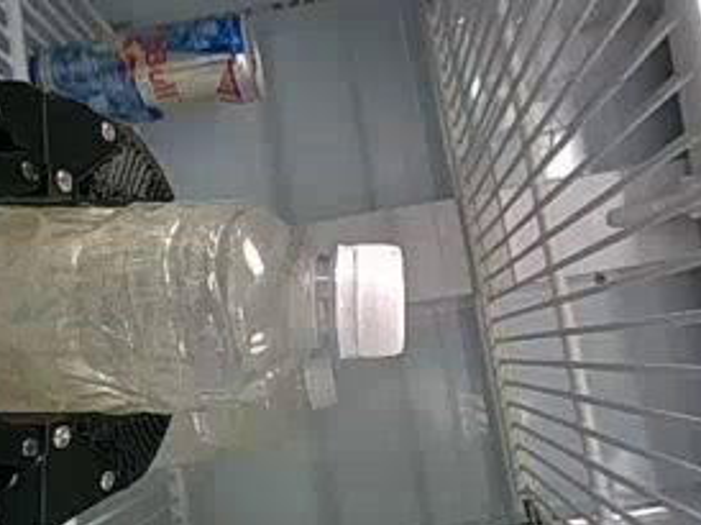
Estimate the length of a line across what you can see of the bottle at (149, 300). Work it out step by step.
Actual size ≈ 5.3 cm
Opposite edges: (149, 206), (149, 411)
Apparent size = 411 - 206 = 205 px
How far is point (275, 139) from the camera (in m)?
0.50
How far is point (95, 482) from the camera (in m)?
0.14
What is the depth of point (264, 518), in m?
0.47
